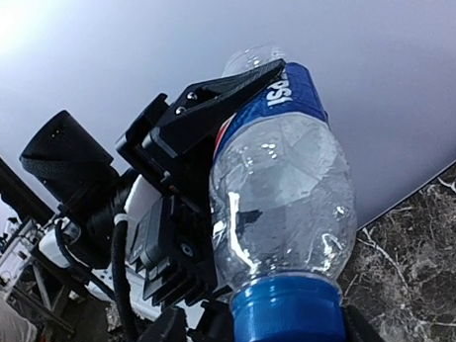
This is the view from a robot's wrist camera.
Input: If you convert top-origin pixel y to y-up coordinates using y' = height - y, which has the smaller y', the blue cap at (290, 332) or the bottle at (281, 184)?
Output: the blue cap
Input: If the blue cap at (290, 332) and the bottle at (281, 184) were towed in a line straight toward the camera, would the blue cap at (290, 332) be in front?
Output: yes
